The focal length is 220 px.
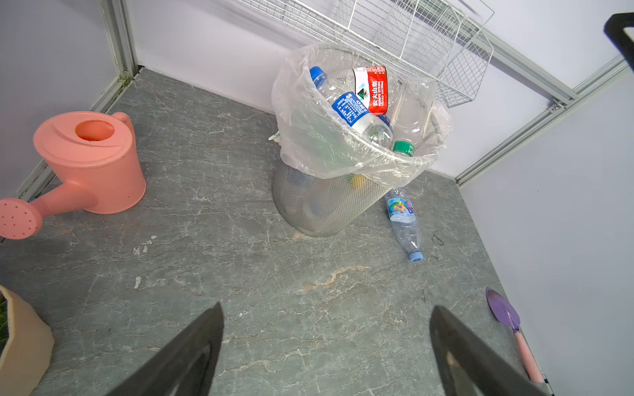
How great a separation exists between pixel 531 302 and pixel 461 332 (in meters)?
0.85

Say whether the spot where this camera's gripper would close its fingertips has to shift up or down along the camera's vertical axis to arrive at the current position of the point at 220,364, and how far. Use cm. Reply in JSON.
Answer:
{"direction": "down", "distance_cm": 18.2}

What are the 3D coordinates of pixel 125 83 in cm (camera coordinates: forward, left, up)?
(54.9, 47.9, 25.9)

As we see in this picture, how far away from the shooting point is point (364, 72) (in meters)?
0.39

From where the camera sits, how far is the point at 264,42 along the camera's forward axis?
1.798 ft

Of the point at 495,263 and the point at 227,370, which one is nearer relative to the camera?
the point at 227,370

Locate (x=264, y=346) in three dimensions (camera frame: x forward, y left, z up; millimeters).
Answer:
(359, 90, -229)

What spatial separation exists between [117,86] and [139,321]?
520 millimetres

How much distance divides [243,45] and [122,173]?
0.40 metres

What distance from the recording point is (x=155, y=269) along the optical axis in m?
0.35

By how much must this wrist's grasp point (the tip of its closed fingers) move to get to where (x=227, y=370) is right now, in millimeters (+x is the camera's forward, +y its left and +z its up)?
(231, 136, -190)

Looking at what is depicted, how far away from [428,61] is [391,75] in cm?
23.0

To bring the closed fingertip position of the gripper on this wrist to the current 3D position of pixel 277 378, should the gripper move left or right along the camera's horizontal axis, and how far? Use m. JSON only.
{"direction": "left", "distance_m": 0.065}

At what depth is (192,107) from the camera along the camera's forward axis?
55.6 cm

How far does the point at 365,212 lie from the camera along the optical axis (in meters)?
0.62

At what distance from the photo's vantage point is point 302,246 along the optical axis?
1.579ft

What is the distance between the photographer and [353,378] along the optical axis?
389 mm

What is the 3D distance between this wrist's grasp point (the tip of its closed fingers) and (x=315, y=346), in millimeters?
355

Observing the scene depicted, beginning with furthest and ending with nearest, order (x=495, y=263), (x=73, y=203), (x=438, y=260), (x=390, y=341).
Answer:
1. (x=495, y=263)
2. (x=438, y=260)
3. (x=390, y=341)
4. (x=73, y=203)

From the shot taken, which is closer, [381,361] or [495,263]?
[381,361]

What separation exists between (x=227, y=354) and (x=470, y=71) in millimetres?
826

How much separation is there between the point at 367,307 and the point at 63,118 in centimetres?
57.1

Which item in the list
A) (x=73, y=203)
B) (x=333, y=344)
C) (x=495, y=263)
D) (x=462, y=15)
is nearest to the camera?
(x=73, y=203)

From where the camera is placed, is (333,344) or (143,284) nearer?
(143,284)

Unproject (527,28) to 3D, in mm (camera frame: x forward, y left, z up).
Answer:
(534, -500, 377)

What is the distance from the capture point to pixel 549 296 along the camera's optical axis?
62.5 cm

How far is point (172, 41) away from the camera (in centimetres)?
53.6
